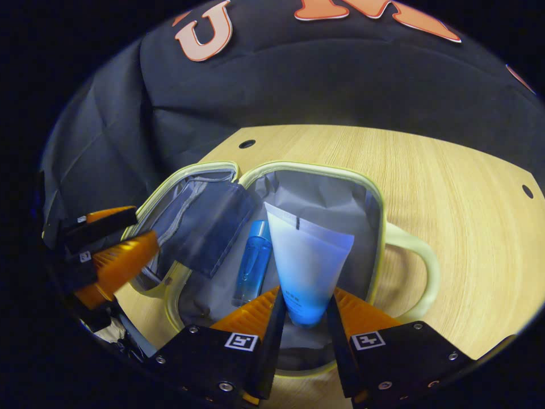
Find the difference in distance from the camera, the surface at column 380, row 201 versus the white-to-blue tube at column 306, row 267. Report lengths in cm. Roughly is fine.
9 cm
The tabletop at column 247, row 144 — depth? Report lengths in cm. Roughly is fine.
50 cm
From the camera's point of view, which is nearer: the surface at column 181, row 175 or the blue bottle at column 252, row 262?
the blue bottle at column 252, row 262
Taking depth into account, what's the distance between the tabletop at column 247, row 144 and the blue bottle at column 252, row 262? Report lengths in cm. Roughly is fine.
40 cm
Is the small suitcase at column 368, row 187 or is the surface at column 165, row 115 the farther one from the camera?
the surface at column 165, row 115
